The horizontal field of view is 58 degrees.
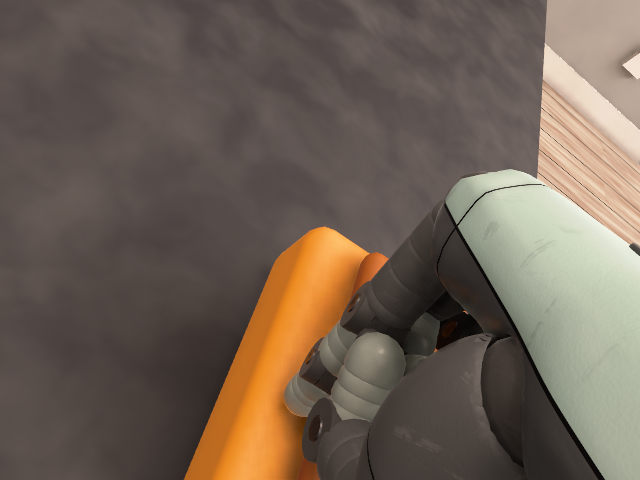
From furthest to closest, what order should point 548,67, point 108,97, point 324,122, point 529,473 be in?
point 548,67 → point 324,122 → point 108,97 → point 529,473

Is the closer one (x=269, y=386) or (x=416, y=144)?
(x=269, y=386)

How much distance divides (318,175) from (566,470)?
0.935 ft

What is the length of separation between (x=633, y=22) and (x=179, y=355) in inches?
104.51

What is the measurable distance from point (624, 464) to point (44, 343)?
0.214 meters

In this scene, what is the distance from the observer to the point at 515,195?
121mm

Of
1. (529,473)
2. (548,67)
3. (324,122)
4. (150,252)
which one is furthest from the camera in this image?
(548,67)

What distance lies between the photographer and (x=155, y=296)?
0.259 m

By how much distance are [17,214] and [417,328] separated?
175mm

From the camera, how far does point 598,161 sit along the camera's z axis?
8.492ft

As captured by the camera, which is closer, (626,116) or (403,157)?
(403,157)

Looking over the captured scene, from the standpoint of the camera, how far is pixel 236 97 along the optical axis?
339 mm

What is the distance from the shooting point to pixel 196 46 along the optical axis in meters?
0.339

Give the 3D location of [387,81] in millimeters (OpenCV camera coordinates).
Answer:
(51, -119, 432)

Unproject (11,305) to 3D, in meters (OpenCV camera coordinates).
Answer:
(-0.121, 0.026, 0.225)

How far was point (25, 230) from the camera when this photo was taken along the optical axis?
0.240 meters

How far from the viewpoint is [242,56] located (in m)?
0.357

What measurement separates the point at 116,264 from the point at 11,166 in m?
0.061

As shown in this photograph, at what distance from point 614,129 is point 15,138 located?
9.660ft

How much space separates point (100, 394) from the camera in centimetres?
22.9

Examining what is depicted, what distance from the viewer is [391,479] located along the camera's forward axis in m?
0.103

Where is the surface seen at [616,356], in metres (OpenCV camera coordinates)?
(0.040, 0.016, 0.077)

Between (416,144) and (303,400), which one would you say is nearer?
(303,400)
